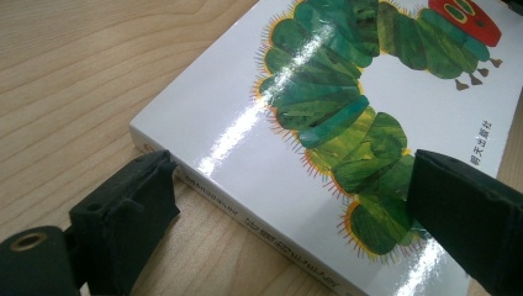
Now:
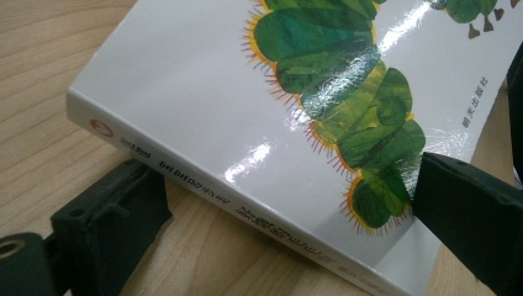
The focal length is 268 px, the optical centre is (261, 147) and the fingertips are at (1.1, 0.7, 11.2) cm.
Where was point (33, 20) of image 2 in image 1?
[92, 31]
